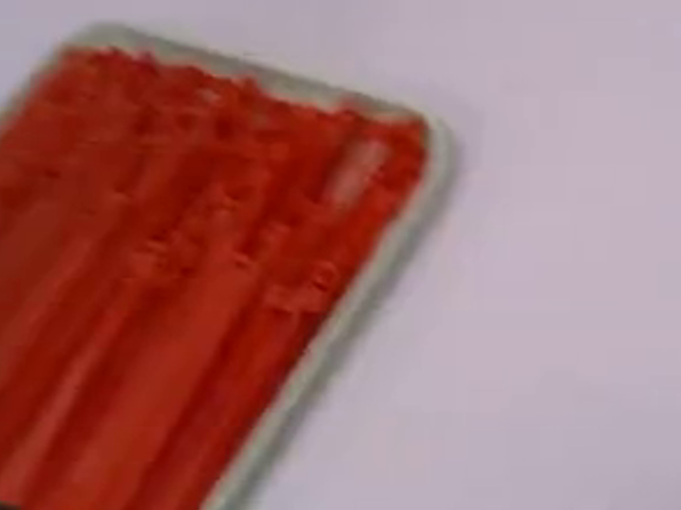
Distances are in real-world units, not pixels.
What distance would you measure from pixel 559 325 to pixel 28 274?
0.767 ft

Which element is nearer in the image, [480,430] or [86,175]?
[480,430]

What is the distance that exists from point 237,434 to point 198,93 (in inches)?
7.24

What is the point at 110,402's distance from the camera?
34.3 cm

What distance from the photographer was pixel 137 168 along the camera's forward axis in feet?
1.356

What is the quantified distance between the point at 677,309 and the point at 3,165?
13.14 inches

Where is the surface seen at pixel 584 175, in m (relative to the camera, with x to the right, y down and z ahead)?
(0.089, -0.029, 0.323)

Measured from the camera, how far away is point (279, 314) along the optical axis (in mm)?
324

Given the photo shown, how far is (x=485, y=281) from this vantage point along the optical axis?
318 millimetres

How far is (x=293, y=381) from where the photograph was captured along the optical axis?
31.5 centimetres

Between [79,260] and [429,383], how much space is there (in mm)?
169

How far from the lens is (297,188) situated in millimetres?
359

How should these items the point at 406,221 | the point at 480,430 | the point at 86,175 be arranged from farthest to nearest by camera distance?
the point at 86,175, the point at 406,221, the point at 480,430

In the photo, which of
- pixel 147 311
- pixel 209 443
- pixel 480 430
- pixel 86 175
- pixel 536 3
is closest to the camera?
pixel 480 430

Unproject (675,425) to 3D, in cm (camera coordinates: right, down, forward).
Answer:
(9.9, 5.0, 26.2)

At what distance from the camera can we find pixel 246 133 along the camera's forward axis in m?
0.394

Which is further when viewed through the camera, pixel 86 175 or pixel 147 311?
pixel 86 175

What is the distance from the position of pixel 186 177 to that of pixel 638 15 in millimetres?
199

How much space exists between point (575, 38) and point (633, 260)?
0.366ft

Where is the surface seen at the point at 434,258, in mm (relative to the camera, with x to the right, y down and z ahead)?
(35, 1, 332)

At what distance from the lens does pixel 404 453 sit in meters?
0.297

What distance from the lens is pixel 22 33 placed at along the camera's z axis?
0.548 meters

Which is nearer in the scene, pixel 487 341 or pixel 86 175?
pixel 487 341
